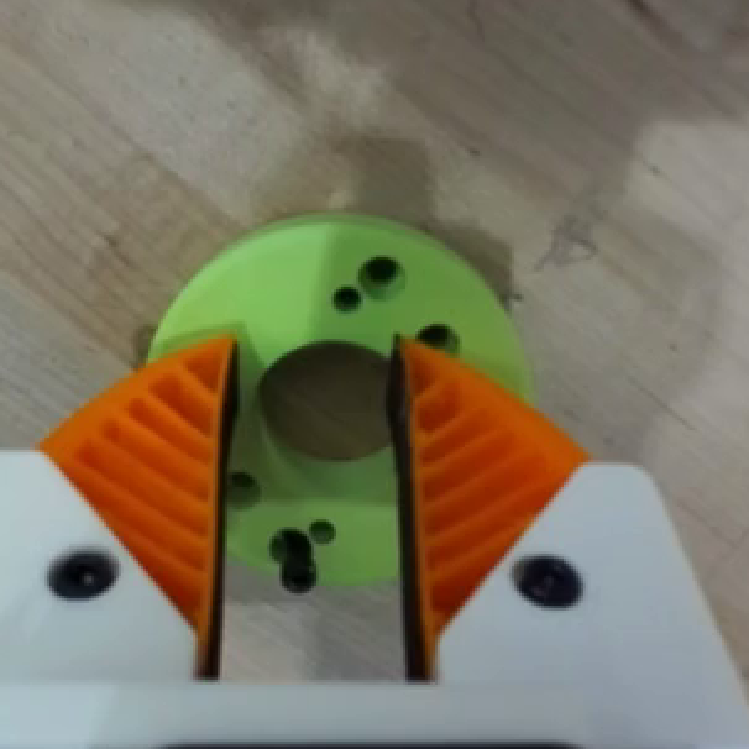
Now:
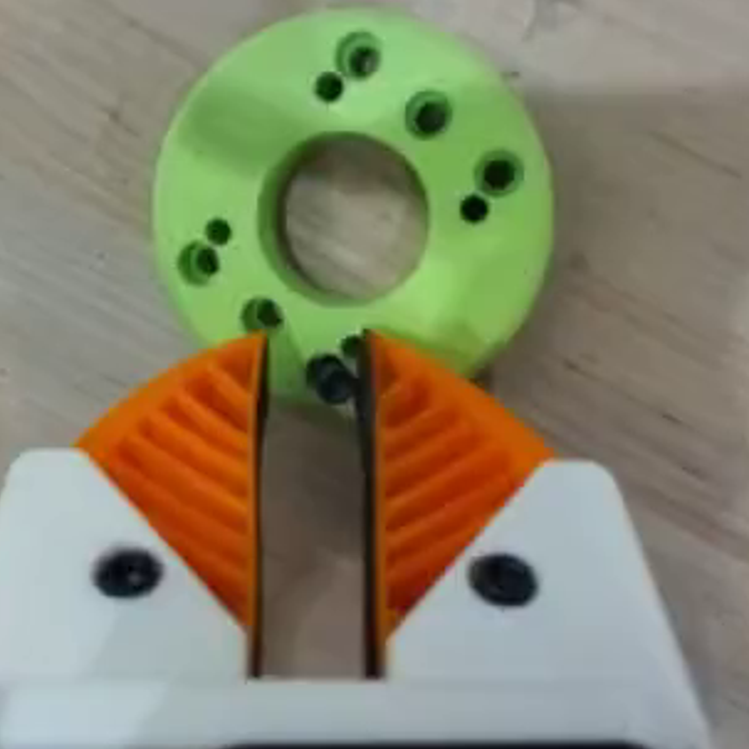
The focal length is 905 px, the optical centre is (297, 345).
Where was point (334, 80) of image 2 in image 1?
[353, 293]
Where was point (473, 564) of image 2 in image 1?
on the gripper
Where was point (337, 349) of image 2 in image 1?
[302, 535]
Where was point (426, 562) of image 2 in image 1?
on the gripper
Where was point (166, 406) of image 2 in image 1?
moved
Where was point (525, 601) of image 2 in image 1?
on the gripper
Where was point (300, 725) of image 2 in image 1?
on the gripper
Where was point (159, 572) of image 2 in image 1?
on the gripper
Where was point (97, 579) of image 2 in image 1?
on the gripper
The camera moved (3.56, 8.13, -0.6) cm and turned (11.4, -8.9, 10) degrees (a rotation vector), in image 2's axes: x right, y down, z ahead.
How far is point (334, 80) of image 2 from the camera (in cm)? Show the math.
Same point in image 1: (353, 293)
Lens distortion: small
Corrected for the turn = (353, 293) rotated by (-11.4, 8.9, -10) degrees = (503, 452)
Parallax in y = 452 - 80 = 372 px
Pixels from centre = 452 - 345 = 107 px
Depth = (focal length × move down - pixels from centre × move ahead) / parallax = (905 × 8.13 - 107 × (-0.6)) / 372 = (7357.65 - (-64.2)) / 372 = 7421.85 / 372 = 20.0 cm
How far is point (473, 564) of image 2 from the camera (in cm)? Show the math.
Same point in image 1: it moves with the camera, so can't triangulate
Depth by eye ≈ 14.3 cm
